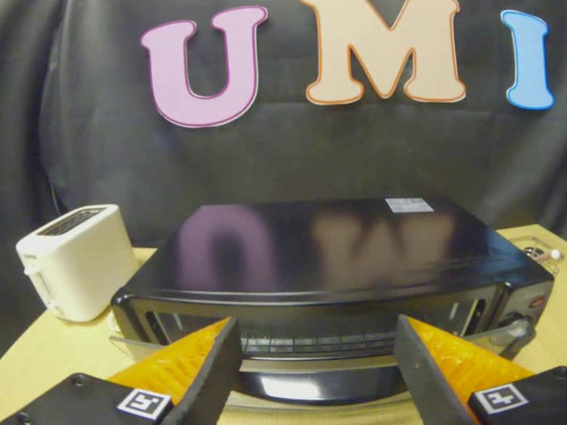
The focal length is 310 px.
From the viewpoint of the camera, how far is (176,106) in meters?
0.606

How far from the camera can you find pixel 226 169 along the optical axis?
0.658 metres

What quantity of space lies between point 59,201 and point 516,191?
1259mm

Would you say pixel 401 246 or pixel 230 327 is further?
pixel 401 246

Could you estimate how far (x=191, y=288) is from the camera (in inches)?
7.76

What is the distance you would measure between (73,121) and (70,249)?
1.591 ft

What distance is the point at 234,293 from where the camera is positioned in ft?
0.623

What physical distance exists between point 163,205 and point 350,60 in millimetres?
560

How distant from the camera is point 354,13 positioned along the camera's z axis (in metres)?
0.490

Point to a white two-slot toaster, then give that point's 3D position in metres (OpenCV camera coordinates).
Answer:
(77, 261), at (-0.312, 0.085, 0.382)

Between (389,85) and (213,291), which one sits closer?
(213,291)

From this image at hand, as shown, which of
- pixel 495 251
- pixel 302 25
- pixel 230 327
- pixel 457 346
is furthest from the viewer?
pixel 302 25

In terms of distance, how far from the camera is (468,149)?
60.5cm

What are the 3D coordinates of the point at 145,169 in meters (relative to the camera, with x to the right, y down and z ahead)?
(-0.330, -0.112, 0.674)

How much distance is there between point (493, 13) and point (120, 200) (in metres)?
1.071

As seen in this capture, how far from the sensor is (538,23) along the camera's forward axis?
43.4 centimetres

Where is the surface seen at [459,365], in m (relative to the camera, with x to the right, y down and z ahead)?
(0.063, 0.067, 0.087)

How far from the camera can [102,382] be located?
0.236ft
